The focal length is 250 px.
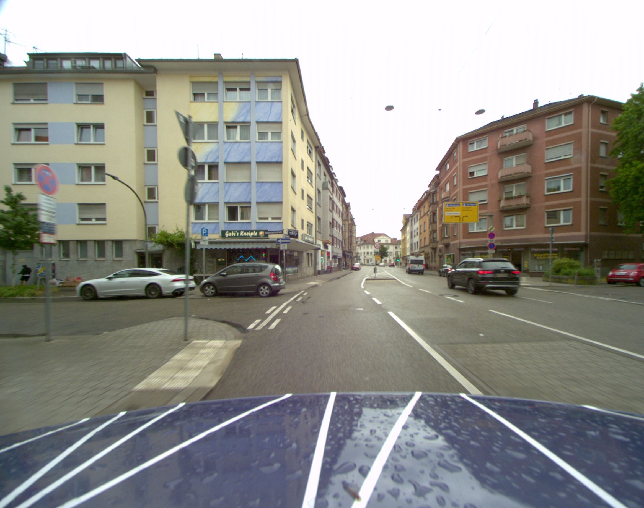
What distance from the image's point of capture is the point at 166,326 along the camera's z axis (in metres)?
6.98

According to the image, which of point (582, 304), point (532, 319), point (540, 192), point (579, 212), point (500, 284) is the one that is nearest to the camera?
point (532, 319)

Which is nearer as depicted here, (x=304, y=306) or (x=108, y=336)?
(x=108, y=336)

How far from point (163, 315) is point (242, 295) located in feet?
11.2

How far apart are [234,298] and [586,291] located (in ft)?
67.7

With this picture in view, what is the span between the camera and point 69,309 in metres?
10.3

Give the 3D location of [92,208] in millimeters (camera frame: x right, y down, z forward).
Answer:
(-15751, -3109, 18398)

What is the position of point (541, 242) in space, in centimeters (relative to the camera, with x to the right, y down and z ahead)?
(2239, -118, 2461)

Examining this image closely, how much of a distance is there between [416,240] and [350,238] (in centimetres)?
1647

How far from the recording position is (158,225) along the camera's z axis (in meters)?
17.8

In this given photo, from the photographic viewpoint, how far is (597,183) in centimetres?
2297

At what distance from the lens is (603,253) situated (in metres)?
22.9

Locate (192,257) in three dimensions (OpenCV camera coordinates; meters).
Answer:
(-8.88, 0.25, 17.88)

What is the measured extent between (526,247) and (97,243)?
37.9 meters

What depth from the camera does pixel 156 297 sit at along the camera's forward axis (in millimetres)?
11505

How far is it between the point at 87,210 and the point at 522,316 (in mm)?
25524

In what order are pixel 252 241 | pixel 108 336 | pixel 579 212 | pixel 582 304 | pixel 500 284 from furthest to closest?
pixel 579 212 → pixel 252 241 → pixel 582 304 → pixel 500 284 → pixel 108 336

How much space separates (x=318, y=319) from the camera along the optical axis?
727 centimetres

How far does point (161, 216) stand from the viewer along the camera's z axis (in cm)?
1778

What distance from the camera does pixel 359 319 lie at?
8365 mm

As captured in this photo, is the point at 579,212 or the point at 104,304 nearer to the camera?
the point at 104,304

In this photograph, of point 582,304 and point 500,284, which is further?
point 582,304

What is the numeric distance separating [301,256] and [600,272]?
24.1 meters
